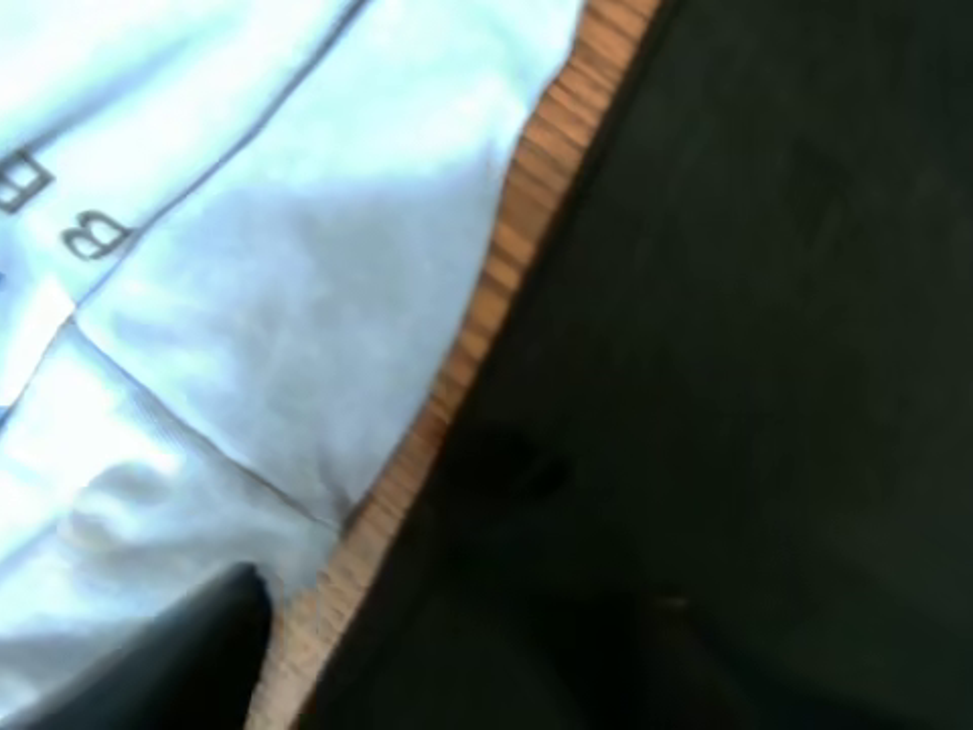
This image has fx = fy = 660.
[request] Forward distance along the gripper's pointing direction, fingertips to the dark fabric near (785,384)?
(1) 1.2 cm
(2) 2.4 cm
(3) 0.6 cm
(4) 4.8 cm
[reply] 4
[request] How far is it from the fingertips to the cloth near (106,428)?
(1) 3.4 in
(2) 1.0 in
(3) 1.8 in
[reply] 1
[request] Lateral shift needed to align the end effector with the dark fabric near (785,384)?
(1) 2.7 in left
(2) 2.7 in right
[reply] 2
